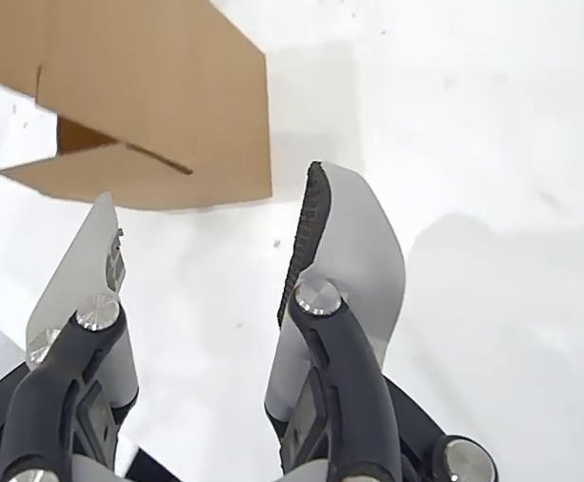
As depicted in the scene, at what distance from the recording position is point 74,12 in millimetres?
110

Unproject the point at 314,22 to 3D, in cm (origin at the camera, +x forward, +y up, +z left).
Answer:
(24.0, 11.6, -1.0)

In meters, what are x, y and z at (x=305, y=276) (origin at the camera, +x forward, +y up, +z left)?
(0.097, -0.008, -0.001)

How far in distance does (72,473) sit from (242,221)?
193 mm

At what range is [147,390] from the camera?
268mm

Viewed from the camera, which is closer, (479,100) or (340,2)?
(479,100)

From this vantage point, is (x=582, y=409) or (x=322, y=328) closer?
(x=322, y=328)

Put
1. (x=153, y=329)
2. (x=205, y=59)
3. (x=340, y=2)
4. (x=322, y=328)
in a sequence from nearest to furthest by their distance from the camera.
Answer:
(x=322, y=328)
(x=205, y=59)
(x=340, y=2)
(x=153, y=329)

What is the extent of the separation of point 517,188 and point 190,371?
0.618ft

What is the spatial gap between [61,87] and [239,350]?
0.175 metres

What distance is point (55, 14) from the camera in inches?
4.08

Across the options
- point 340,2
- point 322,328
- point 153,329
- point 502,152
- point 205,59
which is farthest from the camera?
point 153,329

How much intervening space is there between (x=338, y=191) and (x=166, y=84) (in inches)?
3.26

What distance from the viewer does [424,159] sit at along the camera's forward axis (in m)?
0.219

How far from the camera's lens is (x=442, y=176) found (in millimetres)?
216

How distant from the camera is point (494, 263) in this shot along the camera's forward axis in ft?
0.680

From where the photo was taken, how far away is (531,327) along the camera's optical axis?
7.95 inches

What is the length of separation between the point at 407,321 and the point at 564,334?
6.1 cm

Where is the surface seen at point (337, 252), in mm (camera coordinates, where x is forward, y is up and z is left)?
(100, -3, -8)

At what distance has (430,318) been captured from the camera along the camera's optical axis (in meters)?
0.216

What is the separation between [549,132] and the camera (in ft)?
0.659

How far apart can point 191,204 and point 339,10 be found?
0.130 metres

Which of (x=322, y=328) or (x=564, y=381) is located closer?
(x=322, y=328)
